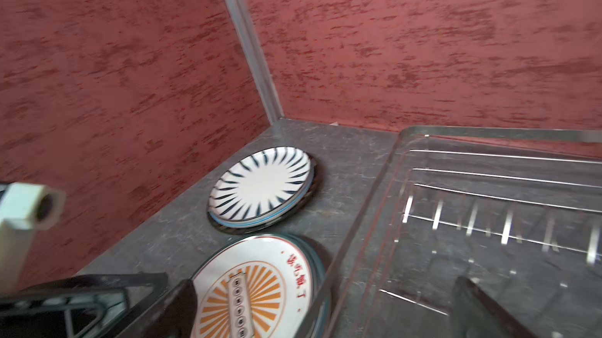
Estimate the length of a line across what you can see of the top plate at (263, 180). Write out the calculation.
Actual size ≈ 20.2 cm
Opposite edges: (212, 214), (309, 158)
Size in pixels = √((309 − 212)² + (214 − 158)²) = 112 px
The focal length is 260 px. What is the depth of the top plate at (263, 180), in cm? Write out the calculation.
Depth = focal length × actual size / size in pixels = 260 × 20.2 / 112 = 46.9 cm
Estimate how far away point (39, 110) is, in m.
0.453
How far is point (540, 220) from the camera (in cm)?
33.2
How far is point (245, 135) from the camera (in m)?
0.793
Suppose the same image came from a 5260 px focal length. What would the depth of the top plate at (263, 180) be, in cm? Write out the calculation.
Depth = focal length × actual size / size in pixels = 5260 × 20.2 / 112 = 948.7 cm
